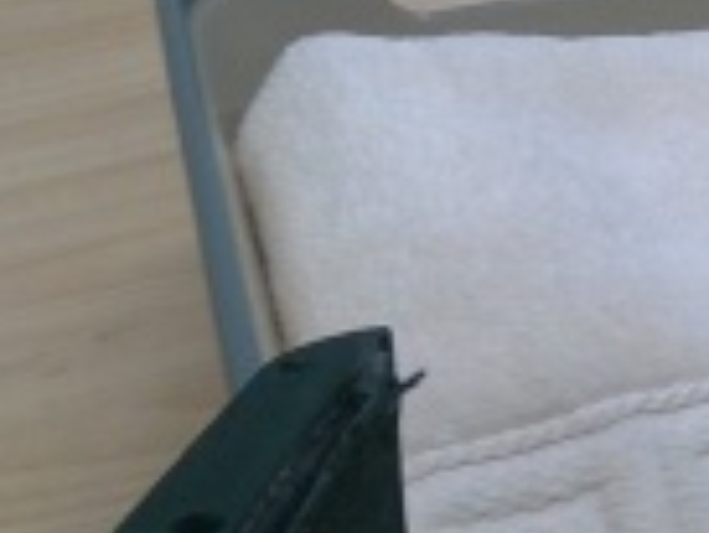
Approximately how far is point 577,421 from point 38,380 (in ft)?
0.537

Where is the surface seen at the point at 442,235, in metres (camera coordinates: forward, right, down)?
(0.217, 0.017, -0.006)

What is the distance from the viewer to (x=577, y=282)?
210mm

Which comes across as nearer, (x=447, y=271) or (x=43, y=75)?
(x=447, y=271)

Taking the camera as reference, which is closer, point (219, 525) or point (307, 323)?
point (219, 525)

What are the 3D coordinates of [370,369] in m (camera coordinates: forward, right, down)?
(0.098, 0.002, 0.009)

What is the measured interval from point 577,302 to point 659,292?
0.054 ft

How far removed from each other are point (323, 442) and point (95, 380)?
0.743 feet

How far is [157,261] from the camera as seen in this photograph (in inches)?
13.17

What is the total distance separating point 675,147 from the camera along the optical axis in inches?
9.99

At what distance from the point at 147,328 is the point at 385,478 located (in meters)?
0.225

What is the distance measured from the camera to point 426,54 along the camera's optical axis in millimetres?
260

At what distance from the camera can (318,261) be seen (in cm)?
22.1

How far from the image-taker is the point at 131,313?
321 mm

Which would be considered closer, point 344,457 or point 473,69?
point 344,457

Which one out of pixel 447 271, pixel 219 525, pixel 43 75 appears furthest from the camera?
pixel 43 75

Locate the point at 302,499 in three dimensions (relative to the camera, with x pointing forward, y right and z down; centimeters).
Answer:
(8.1, -0.3, 1.6)

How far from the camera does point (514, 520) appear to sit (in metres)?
0.182

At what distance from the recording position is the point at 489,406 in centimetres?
19.3

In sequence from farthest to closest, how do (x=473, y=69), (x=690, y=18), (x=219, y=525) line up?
(x=690, y=18) → (x=473, y=69) → (x=219, y=525)

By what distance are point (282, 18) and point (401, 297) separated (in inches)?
4.53

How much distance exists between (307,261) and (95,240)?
0.137 m

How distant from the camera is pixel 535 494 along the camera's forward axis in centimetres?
18.4
